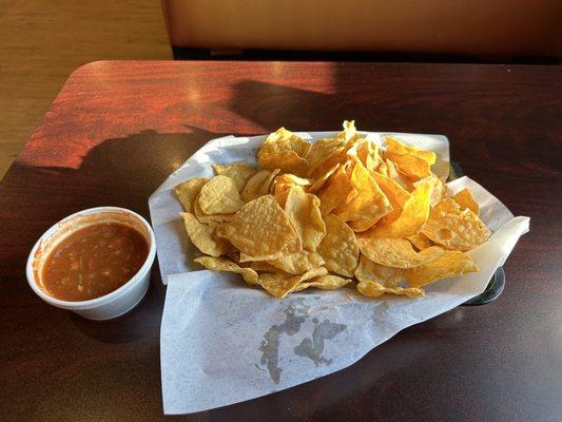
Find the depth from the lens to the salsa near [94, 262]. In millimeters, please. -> 514
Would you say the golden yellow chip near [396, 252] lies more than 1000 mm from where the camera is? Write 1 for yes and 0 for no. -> 0
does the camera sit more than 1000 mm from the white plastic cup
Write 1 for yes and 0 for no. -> 0
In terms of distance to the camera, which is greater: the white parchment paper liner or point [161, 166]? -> point [161, 166]
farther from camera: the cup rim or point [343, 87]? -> point [343, 87]
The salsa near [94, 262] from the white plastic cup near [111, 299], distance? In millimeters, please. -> 39
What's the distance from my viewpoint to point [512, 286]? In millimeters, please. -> 551
